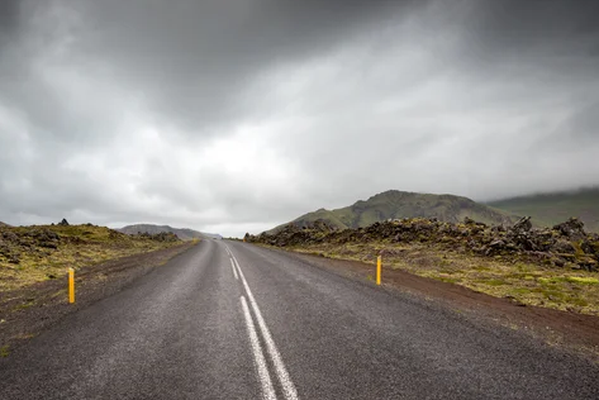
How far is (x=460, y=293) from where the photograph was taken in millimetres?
12958

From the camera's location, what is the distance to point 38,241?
28.3 meters

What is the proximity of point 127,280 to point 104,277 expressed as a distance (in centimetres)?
213

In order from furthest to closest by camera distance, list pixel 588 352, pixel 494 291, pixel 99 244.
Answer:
pixel 99 244
pixel 494 291
pixel 588 352

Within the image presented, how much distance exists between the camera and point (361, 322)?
829cm

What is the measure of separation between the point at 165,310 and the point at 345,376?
243 inches

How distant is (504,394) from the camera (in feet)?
16.2

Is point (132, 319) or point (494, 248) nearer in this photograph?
point (132, 319)

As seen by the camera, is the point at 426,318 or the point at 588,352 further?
the point at 426,318

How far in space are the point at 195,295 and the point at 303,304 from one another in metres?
4.14

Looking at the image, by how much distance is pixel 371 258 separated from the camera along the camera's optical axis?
2537cm

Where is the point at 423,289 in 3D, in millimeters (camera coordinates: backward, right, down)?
(-13451, 5002, 3707)

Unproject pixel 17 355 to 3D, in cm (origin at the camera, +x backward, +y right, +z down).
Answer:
(-591, -570, 315)

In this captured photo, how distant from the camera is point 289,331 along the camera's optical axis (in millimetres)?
7519

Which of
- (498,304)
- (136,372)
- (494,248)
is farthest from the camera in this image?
(494,248)

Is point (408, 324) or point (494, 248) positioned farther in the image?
point (494, 248)

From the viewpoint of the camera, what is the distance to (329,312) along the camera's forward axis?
923 centimetres

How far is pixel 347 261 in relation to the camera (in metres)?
25.6

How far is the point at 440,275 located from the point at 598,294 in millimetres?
5900

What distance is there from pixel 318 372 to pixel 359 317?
365 centimetres

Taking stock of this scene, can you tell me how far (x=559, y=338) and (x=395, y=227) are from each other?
27803 millimetres

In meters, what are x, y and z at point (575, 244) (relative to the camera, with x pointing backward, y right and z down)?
(-22.06, 17.64, 2.99)

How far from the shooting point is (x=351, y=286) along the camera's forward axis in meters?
13.6
